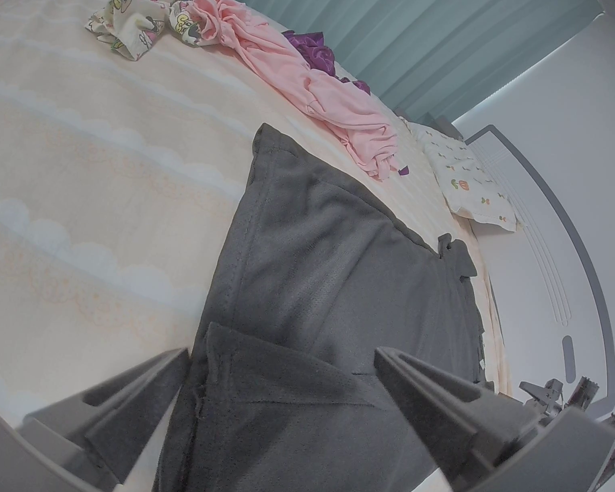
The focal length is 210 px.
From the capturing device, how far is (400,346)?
0.581 ft

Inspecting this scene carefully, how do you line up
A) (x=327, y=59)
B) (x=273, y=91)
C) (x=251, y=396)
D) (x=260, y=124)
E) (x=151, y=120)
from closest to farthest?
(x=251, y=396) < (x=151, y=120) < (x=260, y=124) < (x=273, y=91) < (x=327, y=59)

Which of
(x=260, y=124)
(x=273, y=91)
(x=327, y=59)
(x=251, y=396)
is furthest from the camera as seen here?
(x=327, y=59)

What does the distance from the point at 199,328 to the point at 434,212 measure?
0.576 meters

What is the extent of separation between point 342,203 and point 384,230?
6.9cm

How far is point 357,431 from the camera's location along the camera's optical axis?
0.111 metres

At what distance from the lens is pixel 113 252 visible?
0.075 m

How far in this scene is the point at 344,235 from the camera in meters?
0.180

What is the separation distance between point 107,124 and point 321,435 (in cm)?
24.1

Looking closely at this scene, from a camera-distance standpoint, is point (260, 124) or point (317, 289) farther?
point (260, 124)

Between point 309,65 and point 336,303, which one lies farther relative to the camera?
point 309,65

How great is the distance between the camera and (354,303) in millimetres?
160

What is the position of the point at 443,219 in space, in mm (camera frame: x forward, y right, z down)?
(545, 387, -77)

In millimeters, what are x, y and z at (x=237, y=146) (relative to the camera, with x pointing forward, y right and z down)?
(154, -55, -81)

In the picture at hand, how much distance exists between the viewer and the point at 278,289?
0.404ft

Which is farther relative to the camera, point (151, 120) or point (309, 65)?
point (309, 65)

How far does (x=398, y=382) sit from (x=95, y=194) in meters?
0.173

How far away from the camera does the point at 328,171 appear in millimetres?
196

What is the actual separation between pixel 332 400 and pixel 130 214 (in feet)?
0.520

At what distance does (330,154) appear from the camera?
0.248 meters

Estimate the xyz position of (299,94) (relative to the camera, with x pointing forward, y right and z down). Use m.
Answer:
(0.245, -0.005, -0.203)

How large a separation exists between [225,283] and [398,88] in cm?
167.6

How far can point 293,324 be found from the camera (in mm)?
118
